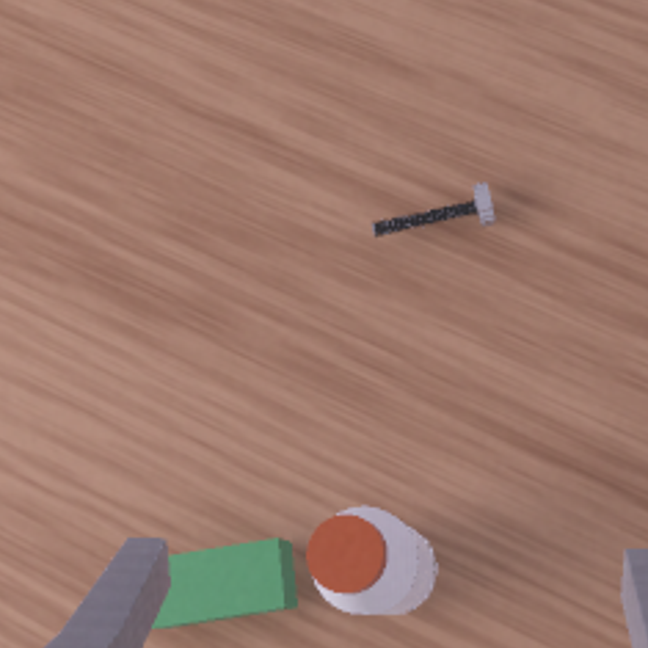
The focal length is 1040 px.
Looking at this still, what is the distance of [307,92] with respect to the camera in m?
0.619

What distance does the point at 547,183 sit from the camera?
22.57 inches

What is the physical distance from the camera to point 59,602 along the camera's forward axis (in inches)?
22.25

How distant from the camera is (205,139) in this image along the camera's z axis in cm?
62.4

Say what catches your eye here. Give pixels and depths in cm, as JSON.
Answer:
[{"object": "bottle", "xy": [370, 563], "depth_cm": 40.3}, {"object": "bolt", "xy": [442, 213], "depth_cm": 56.5}]

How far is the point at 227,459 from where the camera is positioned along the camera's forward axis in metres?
0.568

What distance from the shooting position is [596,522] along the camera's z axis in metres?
0.518
